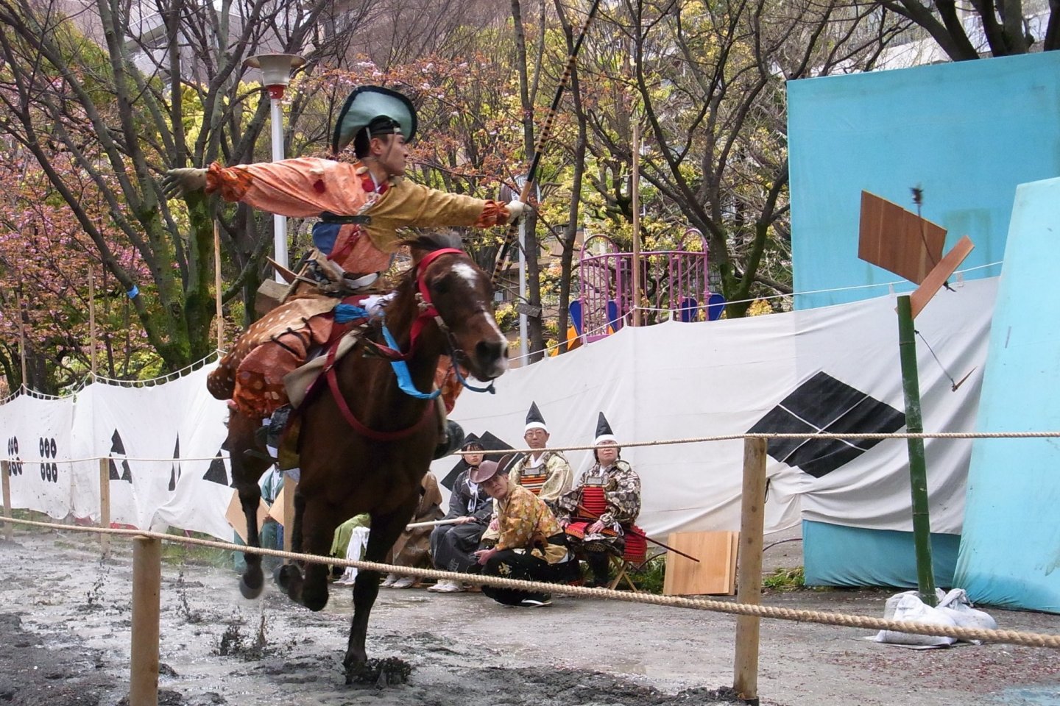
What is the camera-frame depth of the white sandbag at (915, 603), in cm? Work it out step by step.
Opposite edges: (885, 603), (942, 598)
Real size across the line of sight ≈ 31.4 cm
Size in the image = √((942 − 885)² + (603 − 598)²) = 57 px
Focal length ≈ 1120 px
Depth = focal length × real size / size in the image = 1120 × 31.4 / 57 = 617.0 cm
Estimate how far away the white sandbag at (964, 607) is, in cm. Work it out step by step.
Opposite edges: (951, 589), (994, 629)
Real size across the line of sight ≈ 30.3 cm
Size in the image = √((994 − 951)² + (629 − 589)²) = 59 px
Depth = focal length × real size / size in the image = 1120 × 30.3 / 59 = 575.2 cm
